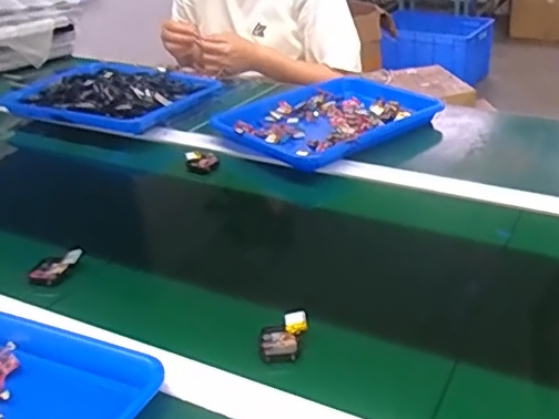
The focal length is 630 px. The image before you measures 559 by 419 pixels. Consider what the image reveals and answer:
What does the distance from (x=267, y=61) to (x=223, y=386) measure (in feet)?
2.649

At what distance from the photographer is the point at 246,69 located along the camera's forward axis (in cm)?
124.5

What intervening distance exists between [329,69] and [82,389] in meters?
0.864

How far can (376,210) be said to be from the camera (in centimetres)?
85.5

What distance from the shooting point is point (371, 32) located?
2.502 metres

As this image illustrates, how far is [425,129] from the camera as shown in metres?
1.001

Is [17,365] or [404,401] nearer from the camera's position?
[404,401]

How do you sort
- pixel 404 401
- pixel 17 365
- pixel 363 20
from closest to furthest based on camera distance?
pixel 404 401, pixel 17 365, pixel 363 20

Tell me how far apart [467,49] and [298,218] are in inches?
62.12

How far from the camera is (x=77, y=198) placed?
1525 millimetres

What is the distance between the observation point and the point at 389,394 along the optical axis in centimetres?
53.0

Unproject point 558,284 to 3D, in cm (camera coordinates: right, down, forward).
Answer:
(48.8, 13.1, 104.0)

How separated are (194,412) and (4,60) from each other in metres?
1.077

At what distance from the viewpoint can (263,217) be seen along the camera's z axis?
143.6 cm

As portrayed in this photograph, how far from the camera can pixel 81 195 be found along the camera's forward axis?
152.5 centimetres

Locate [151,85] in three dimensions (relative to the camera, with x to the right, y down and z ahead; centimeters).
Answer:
(-21.1, -21.1, 110.9)

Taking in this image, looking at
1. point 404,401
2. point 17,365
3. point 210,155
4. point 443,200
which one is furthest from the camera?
point 210,155

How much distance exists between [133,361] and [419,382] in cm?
24.3

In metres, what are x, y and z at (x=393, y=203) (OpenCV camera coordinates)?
(0.158, -0.008, 0.842)

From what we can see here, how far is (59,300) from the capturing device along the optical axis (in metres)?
0.687

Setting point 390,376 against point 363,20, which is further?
point 363,20

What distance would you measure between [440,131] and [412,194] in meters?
0.221

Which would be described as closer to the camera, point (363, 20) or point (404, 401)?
point (404, 401)
